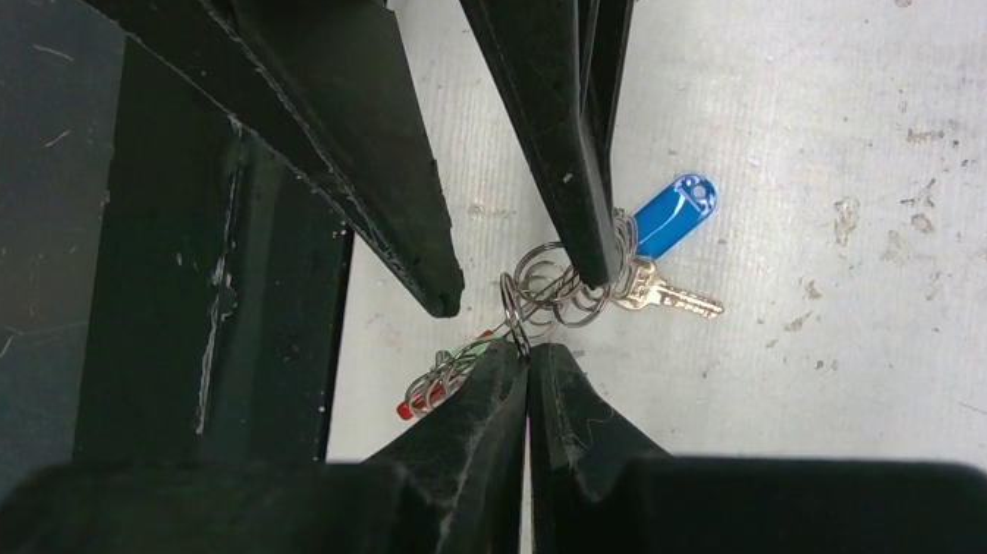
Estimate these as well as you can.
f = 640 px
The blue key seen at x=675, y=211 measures 0.021 meters across.
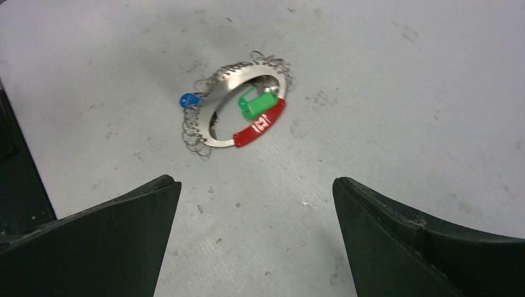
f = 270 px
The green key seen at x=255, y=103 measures 0.042 meters across.
